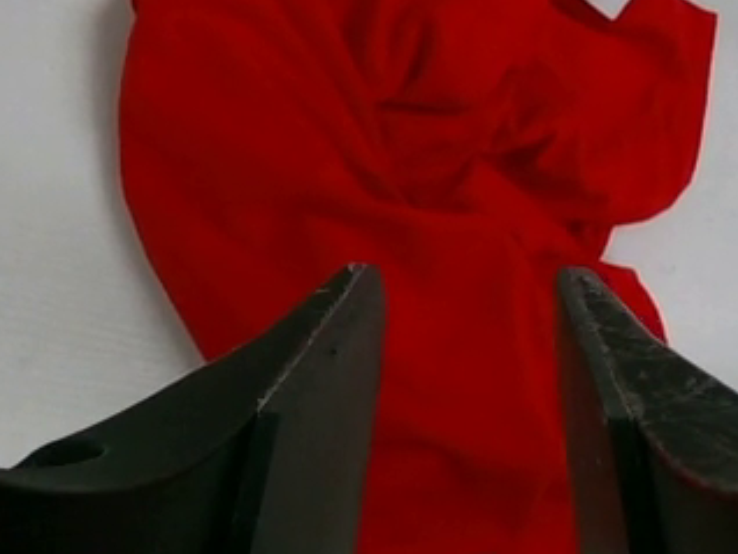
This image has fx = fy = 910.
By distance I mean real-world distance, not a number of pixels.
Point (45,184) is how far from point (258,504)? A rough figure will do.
roughly 30cm
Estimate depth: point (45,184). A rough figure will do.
Approximately 36cm.
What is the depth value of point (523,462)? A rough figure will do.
Looks like 38cm.
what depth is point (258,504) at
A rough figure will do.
Depth: 8cm.
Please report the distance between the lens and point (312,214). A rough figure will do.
Roughly 35cm from the viewpoint.
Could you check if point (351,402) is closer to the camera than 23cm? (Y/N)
Y.
